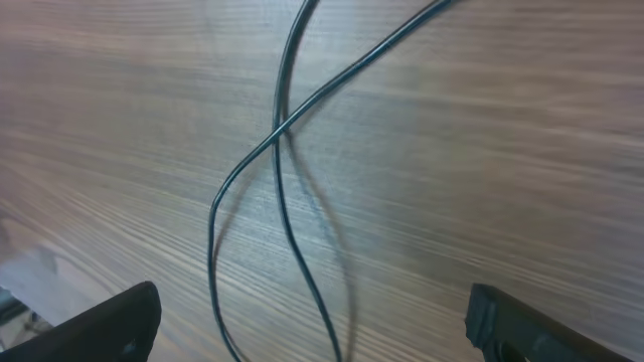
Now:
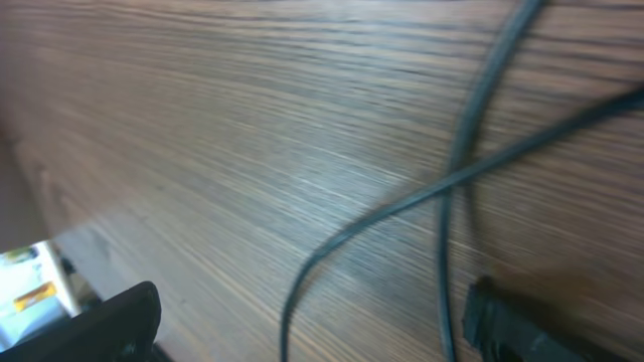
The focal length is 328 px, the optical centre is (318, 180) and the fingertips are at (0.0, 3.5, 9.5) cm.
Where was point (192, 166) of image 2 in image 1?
[131, 161]
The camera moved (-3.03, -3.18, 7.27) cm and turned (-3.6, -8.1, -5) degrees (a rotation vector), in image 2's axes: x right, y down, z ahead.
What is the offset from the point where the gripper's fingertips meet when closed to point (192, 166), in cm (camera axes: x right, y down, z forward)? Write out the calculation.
In image 1: (131, 161)
Lens distortion: small
Without the rotation = (131, 161) rotated by (3.6, 8.1, 5) degrees = (190, 129)
Parallax in y = 129 − 166 = -37 px
Pixels from centre = 129 − 180 = -51 px
Depth = (focal length × move down − pixels from centre × move ahead) / parallax = (328 × (-3.18) − (-51) × 7.27) / (-37) = (-1043.04 − (-370.77)) / (-37) = -672.27 / (-37) = 18.2 cm
Right of the camera = (x − centre x) × depth / focal length = (192 − 318) × 18.2 / 328 = -7.0 cm
Down from the camera = (y − centre y) × depth / focal length = (166 − 180) × 18.2 / 328 = -0.8 cm
Offset = (right, down, depth) − fingertips = (-7.0, -0.8, 18.2) − (0.0, 3.5, 9.5) = (-7.0, -4.3, 8.7) cm
Between the fingers? no
